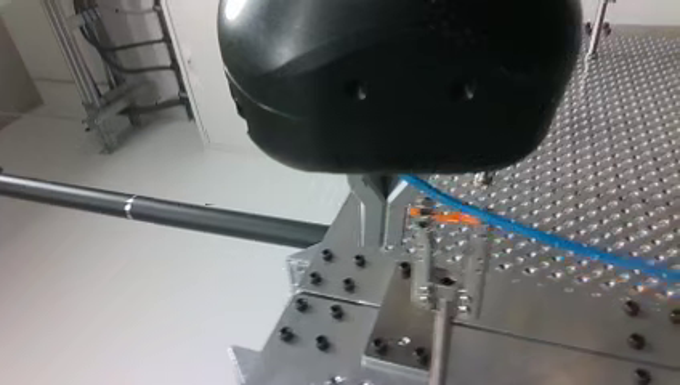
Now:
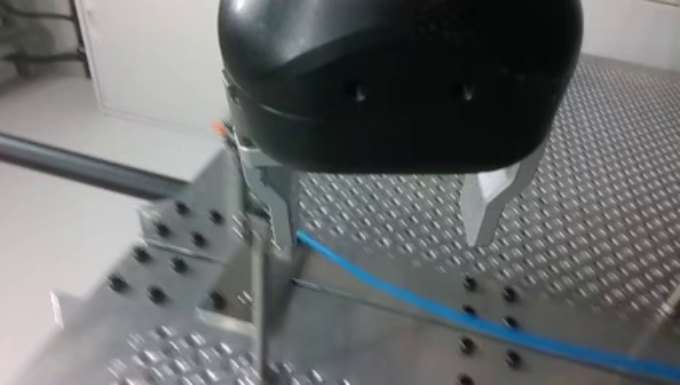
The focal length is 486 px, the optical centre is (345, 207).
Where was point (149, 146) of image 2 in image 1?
[253, 177]
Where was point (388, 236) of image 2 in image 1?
[534, 264]
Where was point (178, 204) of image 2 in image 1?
[324, 251]
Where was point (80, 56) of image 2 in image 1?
[183, 101]
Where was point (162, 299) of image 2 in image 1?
[329, 347]
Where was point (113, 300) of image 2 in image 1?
[285, 351]
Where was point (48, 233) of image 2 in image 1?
[177, 268]
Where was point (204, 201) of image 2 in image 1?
[346, 245]
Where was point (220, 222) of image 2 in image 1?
[365, 265]
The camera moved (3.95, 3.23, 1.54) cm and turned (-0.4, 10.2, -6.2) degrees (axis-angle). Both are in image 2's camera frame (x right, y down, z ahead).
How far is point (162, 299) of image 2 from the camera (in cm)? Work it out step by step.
Same point in image 1: (329, 347)
Lens distortion: small
Without the rotation = (329, 347) rotated by (0.4, -10.2, 6.2) degrees = (226, 339)
Shift in x = 226 − 162 = 64 px
Pixels from centre = 226 − 345 = -119 px
Depth = (focal length × move right − pixels from centre × move ahead) / shift = (486 × 3.95 − (-119) × 1.54) / 64 = (1919.7 − (-183.26)) / 64 = 2102.96 / 64 = 32.9 cm
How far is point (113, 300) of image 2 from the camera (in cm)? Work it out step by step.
Same point in image 1: (285, 351)
Lens distortion: small
Without the rotation = (285, 351) rotated by (0.4, -10.2, 6.2) degrees = (179, 341)
Shift in x = 179 − 113 = 66 px
Pixels from centre = 179 − 345 = -166 px
Depth = (focal length × move right − pixels from centre × move ahead) / shift = (486 × 3.95 − (-166) × 1.54) / 66 = (1919.7 − (-255.64)) / 66 = 2175.34 / 66 = 33.0 cm
